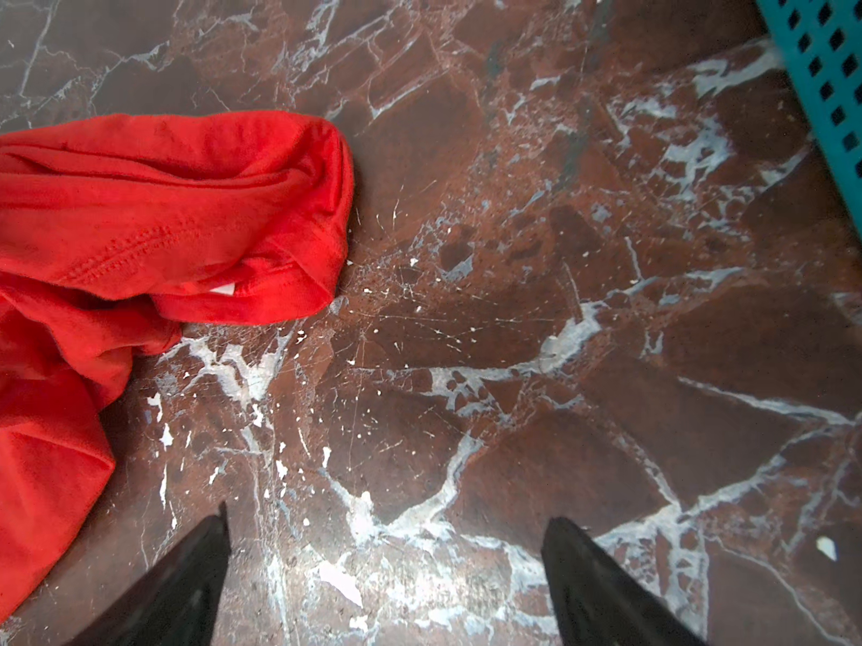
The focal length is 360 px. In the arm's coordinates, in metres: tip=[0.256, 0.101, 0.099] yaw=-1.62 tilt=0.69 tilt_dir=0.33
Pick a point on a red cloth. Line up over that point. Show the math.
Red cloth: pixel (127, 213)
Where the gripper would land: (433, 463)
Offset right in the image: about -0.123 m
Offset up in the image: about 0.108 m
Image right, in the arm's axes = (cos(yaw), sin(yaw)) = (cos(-1.62), sin(-1.62)) = (-0.049, -0.999)
Image up, in the arm's axes = (-sin(yaw), cos(yaw)) = (0.999, -0.049)
Move = offset right * image right + offset up * image up = -0.123 * (-0.049, -0.999) + 0.108 * (0.999, -0.049) = (0.114, 0.118) m
New position = tip + move = (0.256, 0.101) + (0.114, 0.118) = (0.370, 0.219) m
Length of the move = sqrt(0.114^2 + 0.118^2) = 0.164 m
Lined up to begin with (within 0.02 m)? 0.164 >= 0.02, so no
